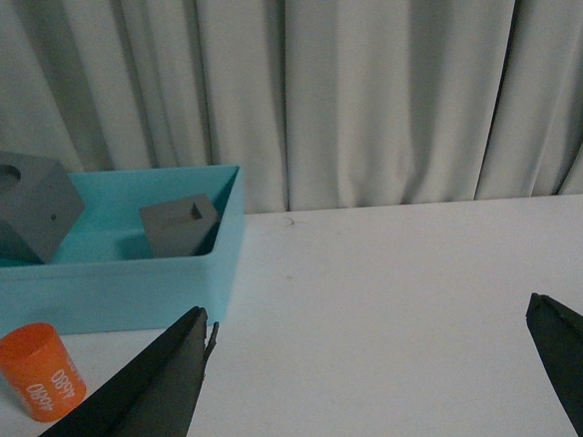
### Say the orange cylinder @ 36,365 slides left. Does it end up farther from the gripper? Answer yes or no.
Yes

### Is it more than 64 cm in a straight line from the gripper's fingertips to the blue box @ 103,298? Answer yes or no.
No

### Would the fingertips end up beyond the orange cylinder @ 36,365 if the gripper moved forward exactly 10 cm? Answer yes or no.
No

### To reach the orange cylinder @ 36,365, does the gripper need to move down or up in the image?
Down

